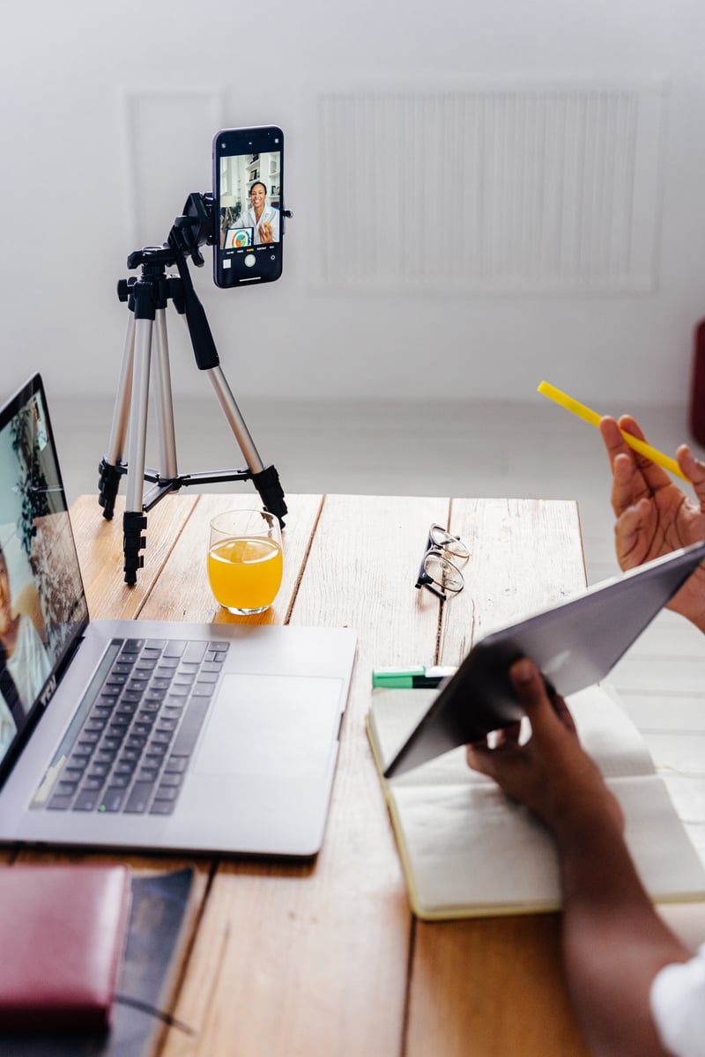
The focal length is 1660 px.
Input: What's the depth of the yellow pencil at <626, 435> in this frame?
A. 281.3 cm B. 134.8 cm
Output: B
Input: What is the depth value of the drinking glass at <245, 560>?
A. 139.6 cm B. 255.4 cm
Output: A
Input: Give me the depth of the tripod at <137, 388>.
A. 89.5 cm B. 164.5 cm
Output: B
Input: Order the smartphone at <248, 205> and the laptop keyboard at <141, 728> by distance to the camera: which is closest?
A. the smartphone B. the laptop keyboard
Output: B
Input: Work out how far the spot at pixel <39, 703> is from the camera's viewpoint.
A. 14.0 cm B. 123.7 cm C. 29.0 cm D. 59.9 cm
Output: B
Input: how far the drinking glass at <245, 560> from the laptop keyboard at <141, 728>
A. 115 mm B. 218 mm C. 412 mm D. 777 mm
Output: B
